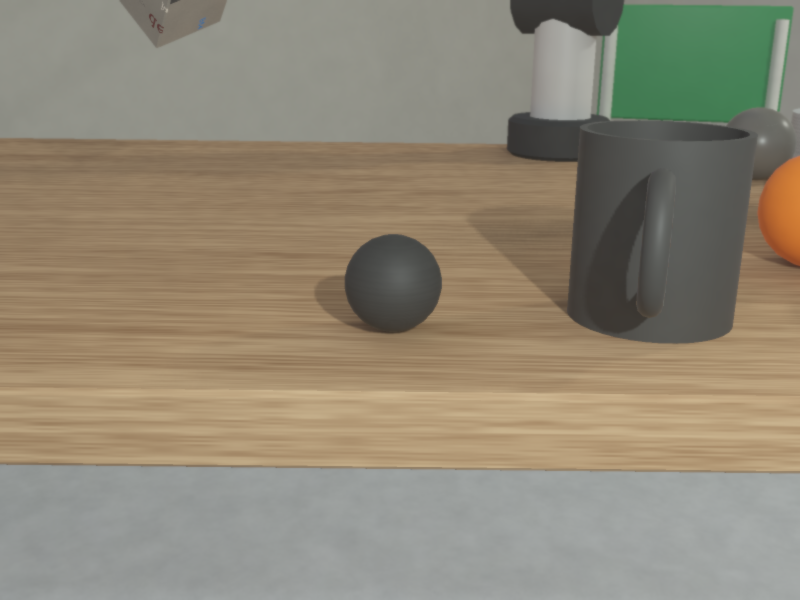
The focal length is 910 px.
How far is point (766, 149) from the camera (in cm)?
69.3
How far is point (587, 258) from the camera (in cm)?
37.4
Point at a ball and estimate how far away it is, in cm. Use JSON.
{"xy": [393, 283], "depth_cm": 35.0}
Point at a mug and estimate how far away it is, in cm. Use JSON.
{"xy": [695, 228], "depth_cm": 35.0}
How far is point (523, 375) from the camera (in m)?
0.330
